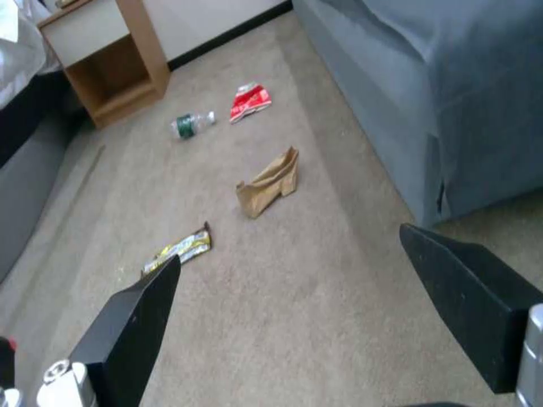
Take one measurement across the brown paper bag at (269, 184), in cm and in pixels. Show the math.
Real span ≈ 16.3 cm
Endpoints: (241, 205), (297, 165)
Span in the image = √((297 - 241)² + (205 - 165)²) = 69 px
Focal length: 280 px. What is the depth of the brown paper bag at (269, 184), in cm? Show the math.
Depth = focal length × real span / span in the image = 280 × 16.3 / 69 = 66.1 cm
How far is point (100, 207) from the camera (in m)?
1.00
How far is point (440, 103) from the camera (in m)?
0.33
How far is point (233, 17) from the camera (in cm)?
164.7
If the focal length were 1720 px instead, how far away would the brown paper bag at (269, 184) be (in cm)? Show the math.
Depth = focal length × real span / span in the image = 1720 × 16.3 / 69 = 406.3 cm
